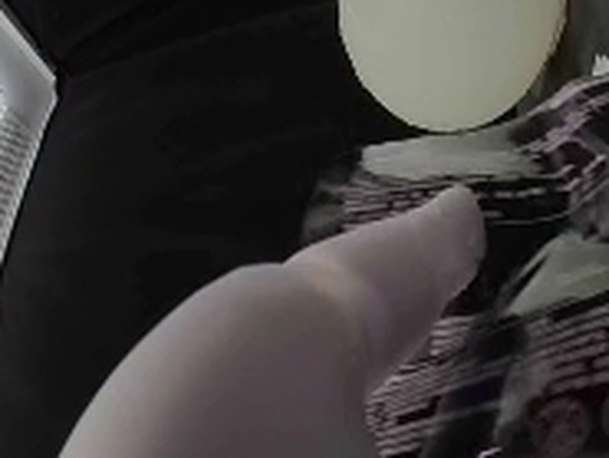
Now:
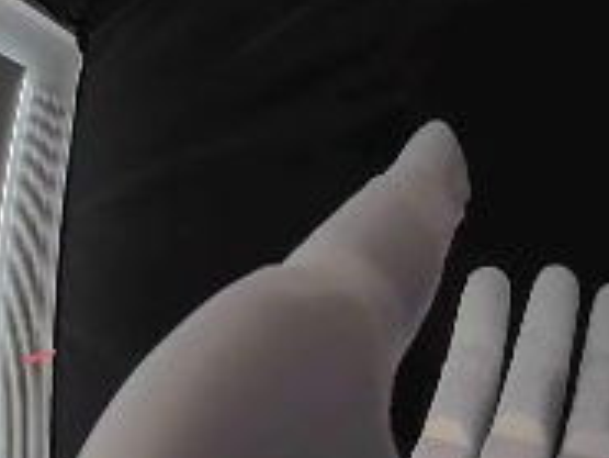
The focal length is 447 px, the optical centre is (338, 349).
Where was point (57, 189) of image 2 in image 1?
[6, 222]
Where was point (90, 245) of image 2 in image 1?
[28, 290]
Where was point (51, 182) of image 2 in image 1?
[1, 213]
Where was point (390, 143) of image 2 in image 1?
hidden
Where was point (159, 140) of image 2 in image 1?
[112, 215]
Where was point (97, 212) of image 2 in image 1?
[40, 260]
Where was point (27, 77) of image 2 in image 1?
[1, 101]
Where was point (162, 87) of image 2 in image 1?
[124, 165]
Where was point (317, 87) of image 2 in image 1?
[261, 223]
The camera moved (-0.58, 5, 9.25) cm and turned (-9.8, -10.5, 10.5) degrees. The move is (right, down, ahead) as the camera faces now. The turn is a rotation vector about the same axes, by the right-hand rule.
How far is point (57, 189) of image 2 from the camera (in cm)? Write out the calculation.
In image 1: (6, 222)
Lens distortion: too large to triangulate
Depth by eye ~ 136.7 cm
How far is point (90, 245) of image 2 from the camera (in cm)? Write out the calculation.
In image 1: (28, 290)
Lens distortion: too large to triangulate
Depth by eye ~ 122.6 cm
